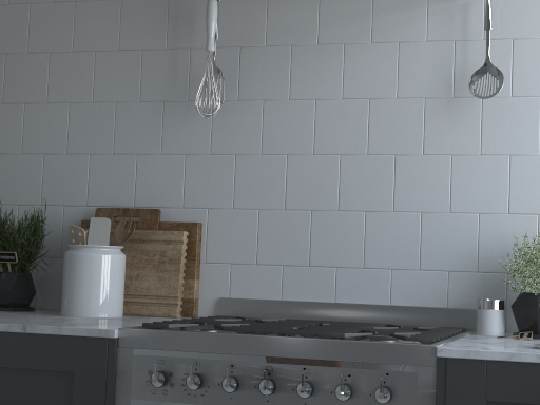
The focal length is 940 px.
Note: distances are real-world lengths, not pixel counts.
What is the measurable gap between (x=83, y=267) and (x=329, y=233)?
709 mm

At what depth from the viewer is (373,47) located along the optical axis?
276 centimetres

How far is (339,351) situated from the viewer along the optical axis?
2.10m

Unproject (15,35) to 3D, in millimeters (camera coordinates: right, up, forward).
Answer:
(-836, 553, 3199)

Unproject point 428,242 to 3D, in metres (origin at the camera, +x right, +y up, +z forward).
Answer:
(0.46, -0.11, 2.66)

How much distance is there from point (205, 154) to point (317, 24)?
0.53m

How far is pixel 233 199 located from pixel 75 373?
79 centimetres

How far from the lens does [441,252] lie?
8.66 feet

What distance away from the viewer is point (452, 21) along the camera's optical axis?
2679mm

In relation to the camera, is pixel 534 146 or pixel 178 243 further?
pixel 178 243

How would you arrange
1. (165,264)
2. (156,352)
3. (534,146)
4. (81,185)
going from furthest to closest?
1. (81,185)
2. (165,264)
3. (534,146)
4. (156,352)

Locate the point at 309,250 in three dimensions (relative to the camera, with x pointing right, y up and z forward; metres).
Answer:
(0.12, -0.14, 2.78)

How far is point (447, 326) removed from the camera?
2.60 m

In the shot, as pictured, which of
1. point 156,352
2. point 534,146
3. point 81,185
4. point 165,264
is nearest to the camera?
point 156,352

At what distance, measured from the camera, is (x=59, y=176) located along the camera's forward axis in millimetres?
3099

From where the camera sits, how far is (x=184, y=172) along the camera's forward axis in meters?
2.94

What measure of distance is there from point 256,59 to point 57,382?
1.14 metres

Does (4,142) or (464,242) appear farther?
(4,142)

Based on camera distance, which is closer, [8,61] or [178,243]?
[178,243]

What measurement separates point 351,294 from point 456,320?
32 cm

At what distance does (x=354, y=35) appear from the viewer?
2782mm

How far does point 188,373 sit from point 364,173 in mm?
848

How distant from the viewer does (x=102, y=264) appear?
2739 millimetres
